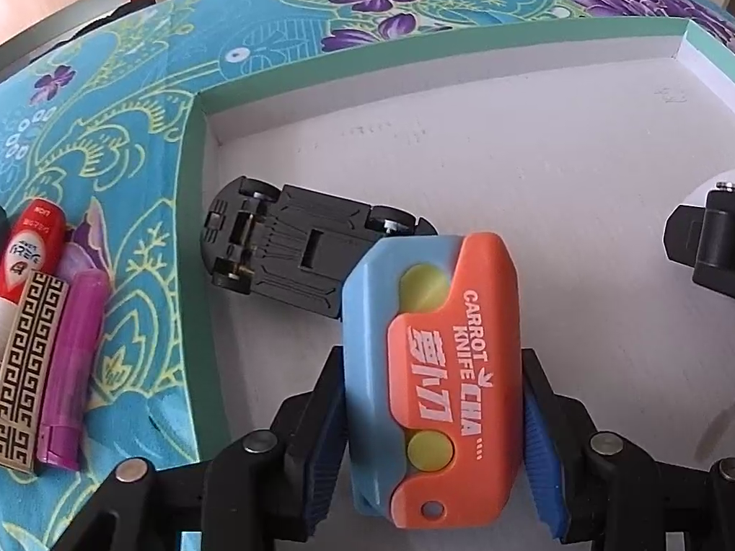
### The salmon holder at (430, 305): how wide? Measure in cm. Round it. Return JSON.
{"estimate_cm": 4}

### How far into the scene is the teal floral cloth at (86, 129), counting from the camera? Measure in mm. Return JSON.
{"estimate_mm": 192}

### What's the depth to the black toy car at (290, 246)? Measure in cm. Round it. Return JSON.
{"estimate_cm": 12}

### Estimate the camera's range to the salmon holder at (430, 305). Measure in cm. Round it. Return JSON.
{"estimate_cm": 10}

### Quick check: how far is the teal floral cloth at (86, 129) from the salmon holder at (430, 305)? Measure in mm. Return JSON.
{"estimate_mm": 231}

